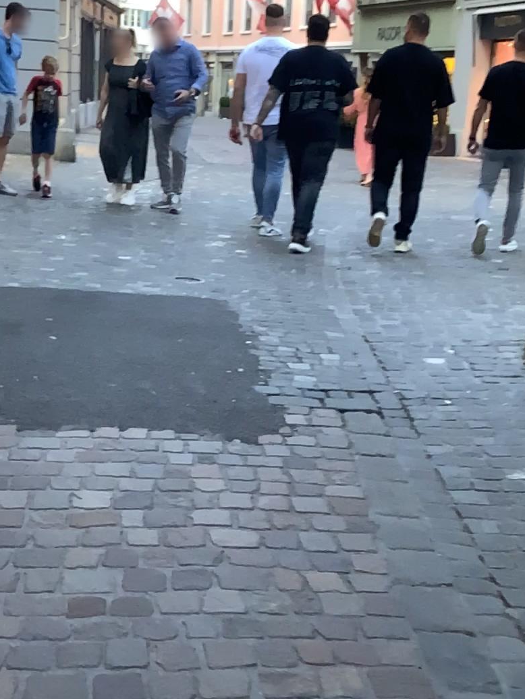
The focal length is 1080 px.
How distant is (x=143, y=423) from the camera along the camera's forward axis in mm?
3690

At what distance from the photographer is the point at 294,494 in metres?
3.19

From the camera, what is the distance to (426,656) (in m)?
2.37

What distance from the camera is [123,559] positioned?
2679 mm

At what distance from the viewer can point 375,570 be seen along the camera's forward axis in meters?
2.75

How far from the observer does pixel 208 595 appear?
8.32ft

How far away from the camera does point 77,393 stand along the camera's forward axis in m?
3.93
